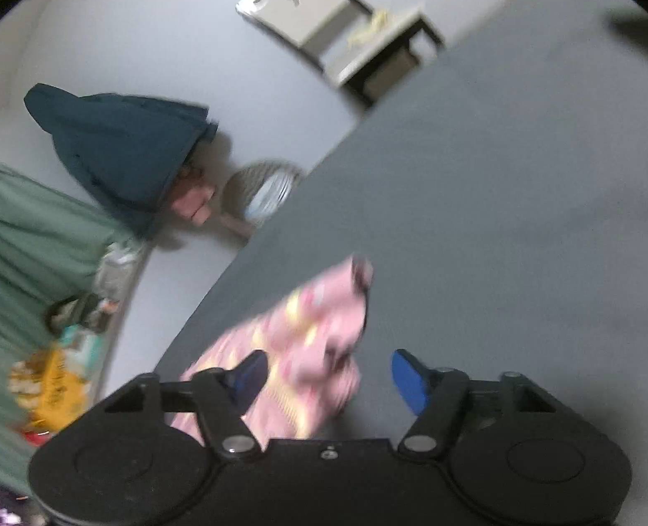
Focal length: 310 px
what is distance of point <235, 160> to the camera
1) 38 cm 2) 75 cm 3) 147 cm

3) 147 cm

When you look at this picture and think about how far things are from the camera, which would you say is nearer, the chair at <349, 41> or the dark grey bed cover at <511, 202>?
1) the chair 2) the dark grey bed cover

2) the dark grey bed cover

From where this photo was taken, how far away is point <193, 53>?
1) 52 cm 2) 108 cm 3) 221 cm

2) 108 cm

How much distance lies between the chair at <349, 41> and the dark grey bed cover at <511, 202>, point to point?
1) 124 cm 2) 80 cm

1) 124 cm

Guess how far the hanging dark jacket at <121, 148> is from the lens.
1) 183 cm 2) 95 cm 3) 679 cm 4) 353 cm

2) 95 cm

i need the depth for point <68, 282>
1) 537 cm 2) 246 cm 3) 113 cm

3) 113 cm

